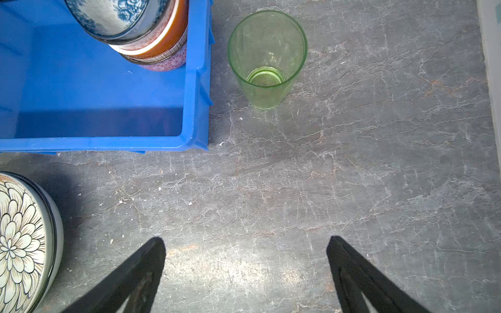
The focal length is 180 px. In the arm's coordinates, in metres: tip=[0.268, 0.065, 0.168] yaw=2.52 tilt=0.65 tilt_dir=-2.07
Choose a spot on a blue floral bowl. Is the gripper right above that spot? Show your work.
Blue floral bowl: at (117, 22)
Where the gripper would land: (254, 208)
Offset right in the image: about -0.127 m
Offset up in the image: about 0.179 m
Image right, in the arm's axes = (cos(yaw), sin(yaw)) = (cos(2.52), sin(2.52)) = (-0.813, 0.582)
Image up, in the arm's axes = (-sin(yaw), cos(yaw)) = (-0.582, -0.813)
Move = offset right * image right + offset up * image up = -0.127 * (-0.813, 0.582) + 0.179 * (-0.582, -0.813) = (-0.001, -0.219) m
Goal = tip + move = (0.268, 0.065) + (-0.001, -0.219) = (0.267, -0.154) m
Distance to move = sqrt((-0.001)^2 + (-0.219)^2) = 0.219 m
Lined up (within 0.02 m)? 0.219 >= 0.02, so no
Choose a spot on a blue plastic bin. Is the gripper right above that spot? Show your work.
Blue plastic bin: at (81, 100)
Where the gripper would land: (254, 208)
Offset right in the image: about -0.288 m
Offset up in the image: about 0.163 m
Image right, in the arm's axes = (cos(yaw), sin(yaw)) = (cos(2.52), sin(2.52)) = (-0.813, 0.582)
Image up, in the arm's axes = (-sin(yaw), cos(yaw)) = (-0.582, -0.813)
Move = offset right * image right + offset up * image up = -0.288 * (-0.813, 0.582) + 0.163 * (-0.582, -0.813) = (0.139, -0.300) m
Goal = tip + move = (0.268, 0.065) + (0.139, -0.300) = (0.407, -0.235) m
Distance to move = sqrt(0.139^2 + (-0.300)^2) = 0.331 m
Lined up (within 0.02 m)? 0.331 >= 0.02, so no
